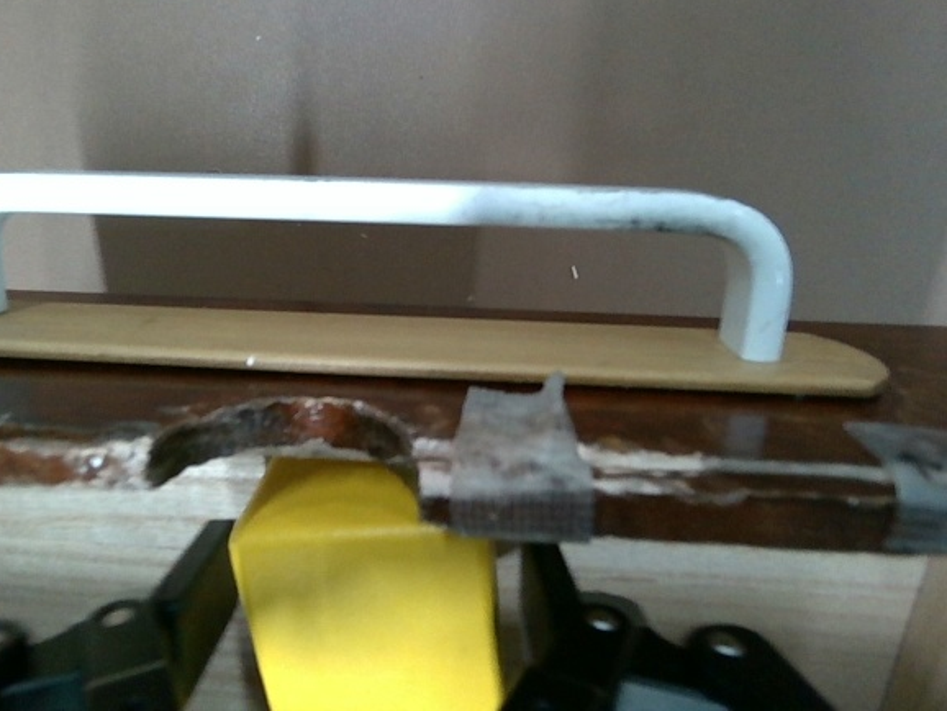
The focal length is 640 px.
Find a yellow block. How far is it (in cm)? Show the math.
Location: (369, 603)
Edge pixels: (238, 584), (493, 584)
Apparent span = 493 − 238 = 255 px
True span ≈ 5.0 cm
Depth = focal length × true span / apparent span = 640 × 5.0 / 255 = 12.5 cm
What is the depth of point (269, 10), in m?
0.25
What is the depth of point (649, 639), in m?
0.11
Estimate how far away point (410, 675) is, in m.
0.13
